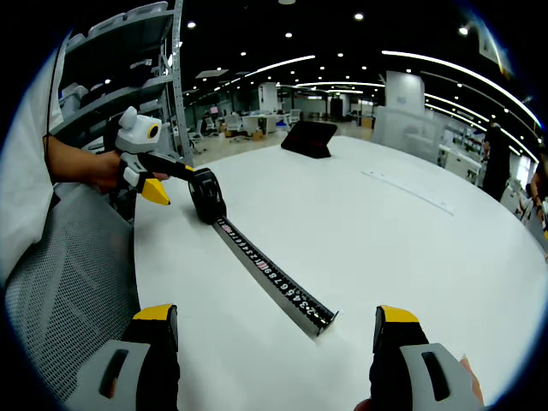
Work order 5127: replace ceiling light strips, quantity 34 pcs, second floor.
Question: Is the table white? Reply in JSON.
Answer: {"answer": "yes"}

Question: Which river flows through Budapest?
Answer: The Danube flows through Budapest.

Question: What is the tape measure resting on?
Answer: The tape measure is on the white table.

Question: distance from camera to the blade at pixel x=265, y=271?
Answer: 0.20 m

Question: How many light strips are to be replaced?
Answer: 34 pcs

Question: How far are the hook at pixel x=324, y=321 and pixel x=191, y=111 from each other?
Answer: 6.52 m

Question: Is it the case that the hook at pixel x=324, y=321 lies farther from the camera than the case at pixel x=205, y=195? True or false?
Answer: false

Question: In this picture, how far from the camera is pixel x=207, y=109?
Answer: 4.97 m

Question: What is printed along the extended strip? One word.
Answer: Numbers

